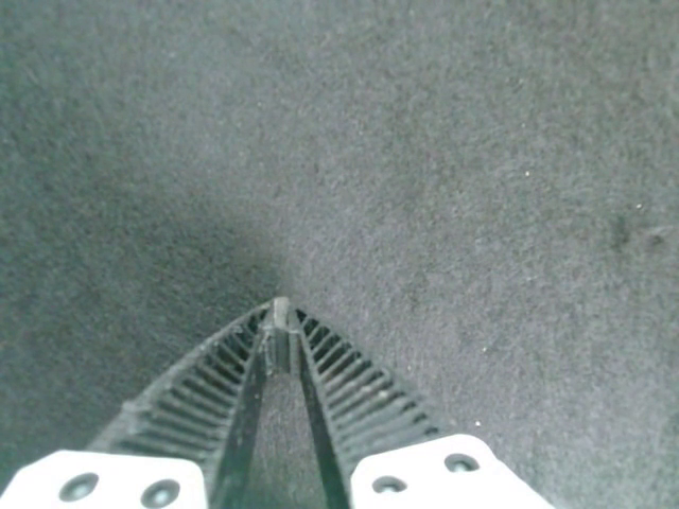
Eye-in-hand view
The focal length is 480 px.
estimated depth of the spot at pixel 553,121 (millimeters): 125
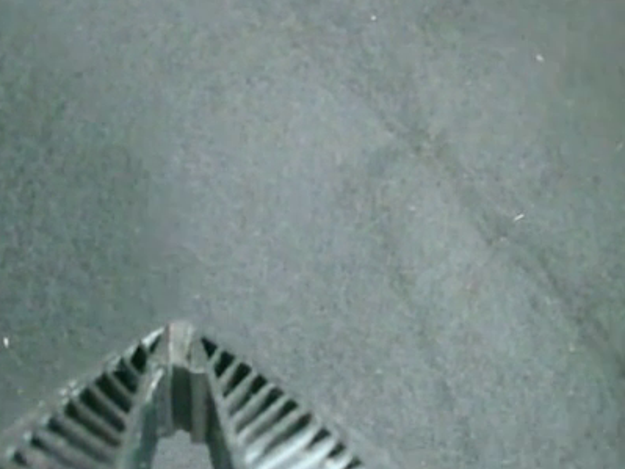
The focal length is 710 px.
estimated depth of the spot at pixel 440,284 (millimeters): 187
